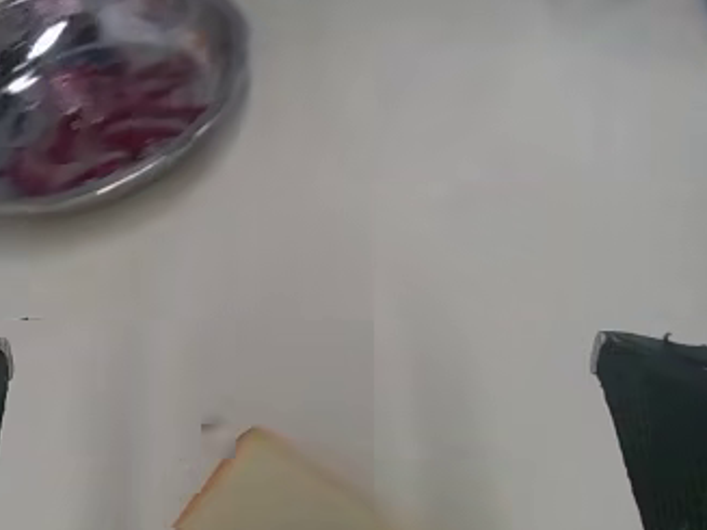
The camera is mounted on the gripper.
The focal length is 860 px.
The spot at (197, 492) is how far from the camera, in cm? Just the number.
22.1
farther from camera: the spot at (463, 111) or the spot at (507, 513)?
spot at (463, 111)
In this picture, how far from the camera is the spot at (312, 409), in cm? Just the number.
23.4
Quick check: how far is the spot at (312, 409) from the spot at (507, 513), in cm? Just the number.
5.7
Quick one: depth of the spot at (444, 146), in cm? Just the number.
29.8
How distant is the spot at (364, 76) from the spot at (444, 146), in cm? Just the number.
4.9
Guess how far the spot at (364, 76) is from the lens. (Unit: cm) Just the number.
32.6
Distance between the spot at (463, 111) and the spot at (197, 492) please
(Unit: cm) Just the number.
16.4
